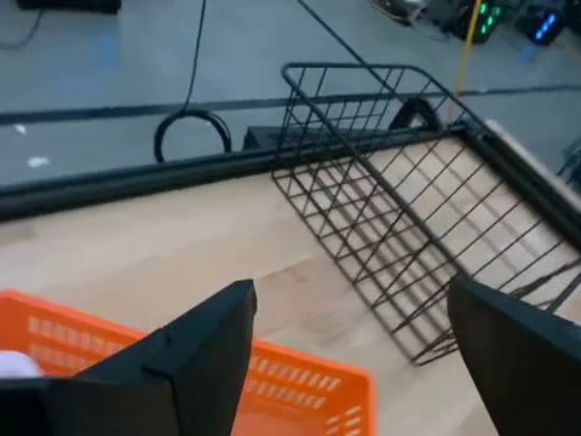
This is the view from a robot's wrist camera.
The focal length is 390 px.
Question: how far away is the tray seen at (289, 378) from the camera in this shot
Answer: Roughly 250 millimeters.

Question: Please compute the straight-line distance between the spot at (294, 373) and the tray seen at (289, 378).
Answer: roughly 7 millimeters

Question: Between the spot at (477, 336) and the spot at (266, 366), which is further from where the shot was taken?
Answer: It would be the spot at (266, 366).

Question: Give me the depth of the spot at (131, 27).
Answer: 2169 millimeters.

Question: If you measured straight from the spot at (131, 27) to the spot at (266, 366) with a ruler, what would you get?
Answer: About 2380 millimeters.

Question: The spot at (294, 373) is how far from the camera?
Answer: I'd estimate 246 millimeters.

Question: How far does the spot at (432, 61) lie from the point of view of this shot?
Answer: 3509 millimeters or so.

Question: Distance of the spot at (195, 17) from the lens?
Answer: Its depth is about 2515 millimeters.

